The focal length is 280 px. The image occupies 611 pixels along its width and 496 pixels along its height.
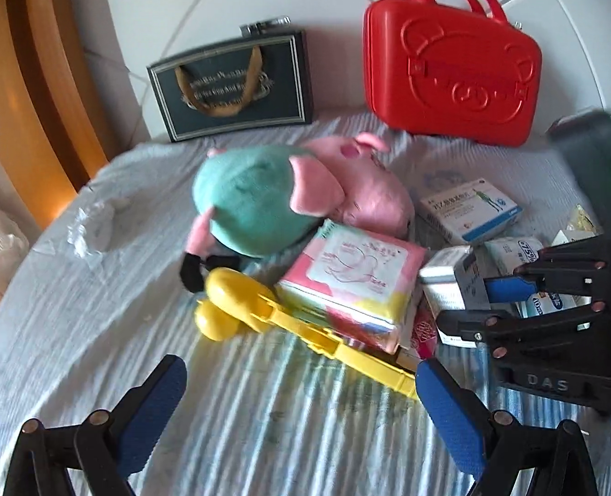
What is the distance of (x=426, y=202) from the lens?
26.5 centimetres

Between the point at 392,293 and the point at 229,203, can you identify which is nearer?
the point at 392,293

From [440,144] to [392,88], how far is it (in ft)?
0.38

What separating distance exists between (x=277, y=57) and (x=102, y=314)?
429 millimetres

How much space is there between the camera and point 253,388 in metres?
0.17

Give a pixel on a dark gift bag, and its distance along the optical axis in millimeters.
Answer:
(231, 87), 410 millimeters

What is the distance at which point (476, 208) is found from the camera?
25.4 centimetres

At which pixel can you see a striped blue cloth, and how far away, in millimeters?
(254, 449), 141 millimeters

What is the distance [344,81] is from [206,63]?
26.7cm

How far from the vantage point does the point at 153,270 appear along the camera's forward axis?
0.26 metres

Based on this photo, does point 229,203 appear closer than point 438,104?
Yes

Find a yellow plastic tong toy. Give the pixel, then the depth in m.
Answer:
(254, 312), 0.170 m

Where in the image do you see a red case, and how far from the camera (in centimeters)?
(451, 64), 29.8 centimeters

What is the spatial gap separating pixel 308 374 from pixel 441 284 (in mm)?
105

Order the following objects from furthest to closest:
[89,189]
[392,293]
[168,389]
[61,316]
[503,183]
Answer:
[89,189] > [503,183] > [61,316] > [392,293] > [168,389]

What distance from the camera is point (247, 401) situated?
0.17 m

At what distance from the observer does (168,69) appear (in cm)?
37.5

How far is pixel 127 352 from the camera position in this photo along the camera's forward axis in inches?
7.59

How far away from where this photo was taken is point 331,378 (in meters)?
0.17

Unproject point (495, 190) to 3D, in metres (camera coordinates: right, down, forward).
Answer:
(0.227, -0.075, 0.276)

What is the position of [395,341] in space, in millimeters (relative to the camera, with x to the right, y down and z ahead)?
(54, 54, 154)
